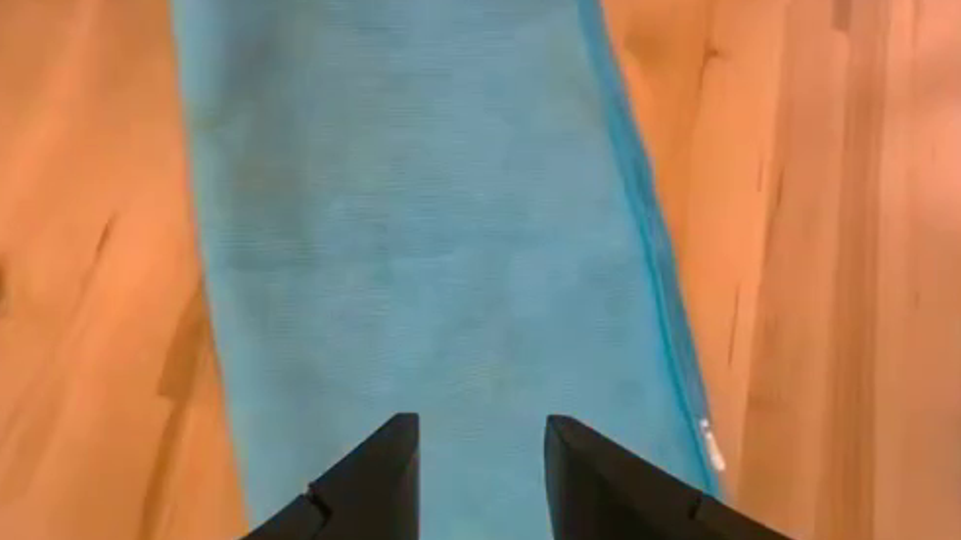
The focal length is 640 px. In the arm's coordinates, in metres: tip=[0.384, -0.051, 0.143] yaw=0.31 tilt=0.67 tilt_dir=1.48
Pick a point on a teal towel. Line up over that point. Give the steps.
Teal towel: at (435, 239)
Spot straight below the gripper: (349, 473)
Gap right in the picture ≈ 0.032 m
Gap up in the picture ≈ 0.094 m
Picture right, in the arm's axes = (cos(yaw), sin(yaw)) = (cos(0.31), sin(0.31)) = (0.952, 0.305)
Picture up, in the arm's axes = (-sin(yaw), cos(yaw)) = (-0.305, 0.952)
Move = gap right × picture right + gap up × picture up = 0.032 × (0.952, 0.305) + 0.094 × (-0.305, 0.952) = (0.002, 0.099) m
Target = tip + move = (0.384, -0.051) + (0.002, 0.099) = (0.386, 0.048) m
Length of the move = √(0.002² + 0.099²) = 0.099 m
Already lined up (within 0.02 m)? 0.099 ≥ 0.02, so no
